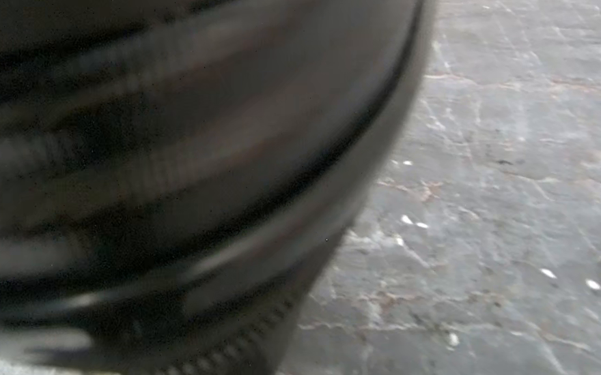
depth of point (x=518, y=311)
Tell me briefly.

The distance between the lens and point (x=518, y=311) is 19.1 cm.

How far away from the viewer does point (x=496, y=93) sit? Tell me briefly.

Point (x=496, y=93) sits 24.9 cm from the camera.

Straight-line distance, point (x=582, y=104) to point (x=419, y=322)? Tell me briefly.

The actual distance between point (x=582, y=104) and point (x=419, y=322) is close to 13.5 cm.

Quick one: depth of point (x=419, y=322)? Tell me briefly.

Point (x=419, y=322) sits 18.4 cm from the camera.

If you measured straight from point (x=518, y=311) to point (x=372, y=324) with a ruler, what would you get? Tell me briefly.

The distance separating point (x=518, y=311) and point (x=372, y=324) is roughly 5.0 cm.

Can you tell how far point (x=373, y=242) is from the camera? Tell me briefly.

The depth of point (x=373, y=242) is 19.8 cm.

